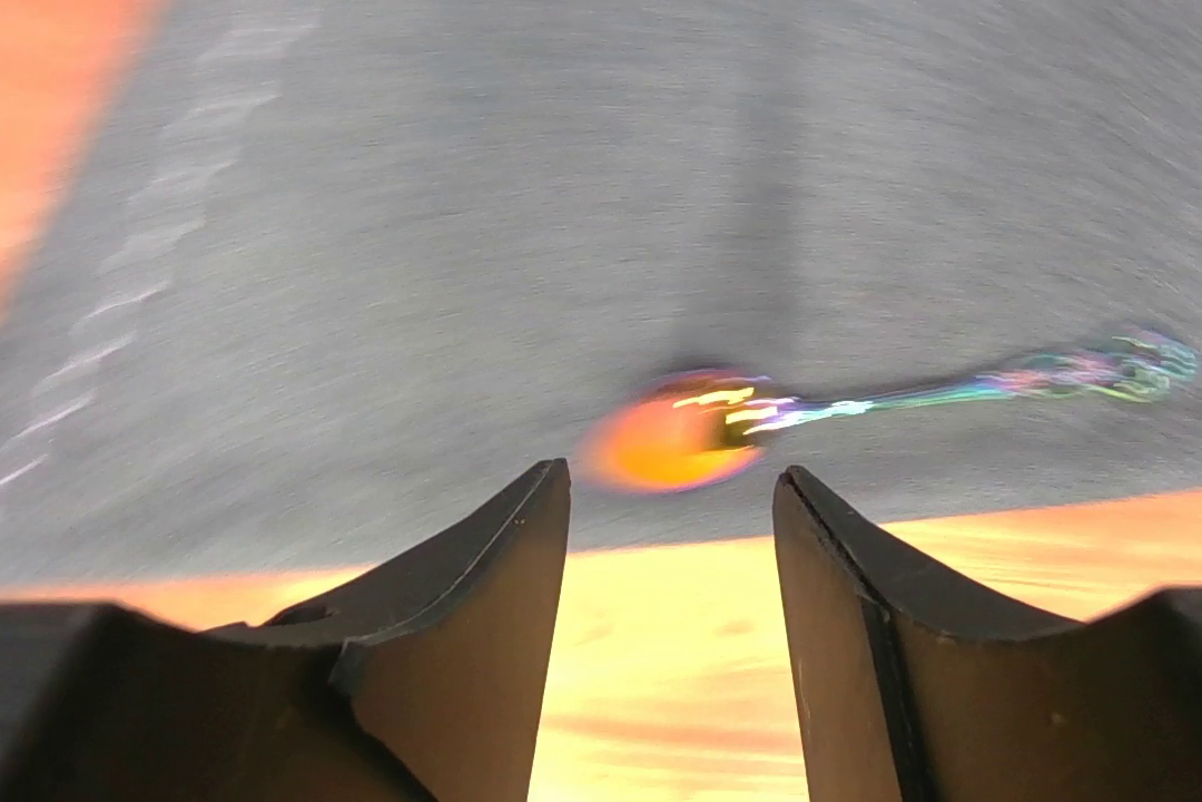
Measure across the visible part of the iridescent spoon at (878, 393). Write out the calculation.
True size ≈ 17.0 cm
Edge pixels: (583, 450), (1172, 338)
Size in the image = sqrt((1172 - 583)^2 + (450 - 338)^2) = 600 px
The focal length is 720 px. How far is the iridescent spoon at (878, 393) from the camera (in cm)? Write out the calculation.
Distance from the camera = focal length * true size / size in the image = 720 * 17.0 / 600 = 20.4 cm
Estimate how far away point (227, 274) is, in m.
0.21
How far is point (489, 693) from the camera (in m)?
0.09
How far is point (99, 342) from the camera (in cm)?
22.2
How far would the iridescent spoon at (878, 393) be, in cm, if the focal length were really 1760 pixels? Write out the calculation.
Distance from the camera = focal length * true size / size in the image = 1760 * 17.0 / 600 = 49.9 cm
